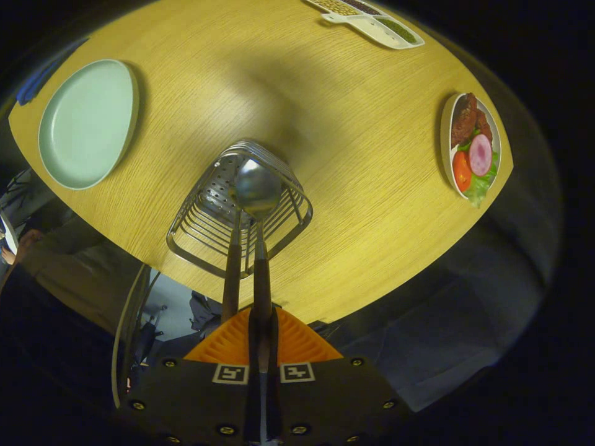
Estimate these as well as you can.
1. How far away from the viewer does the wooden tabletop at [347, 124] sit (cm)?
18.6 cm
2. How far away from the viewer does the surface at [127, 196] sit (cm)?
17.7 cm
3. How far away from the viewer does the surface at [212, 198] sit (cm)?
20.2 cm
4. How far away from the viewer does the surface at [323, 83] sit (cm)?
15.7 cm
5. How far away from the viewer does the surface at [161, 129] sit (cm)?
15.1 cm
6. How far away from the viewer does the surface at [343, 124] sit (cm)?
18.6 cm
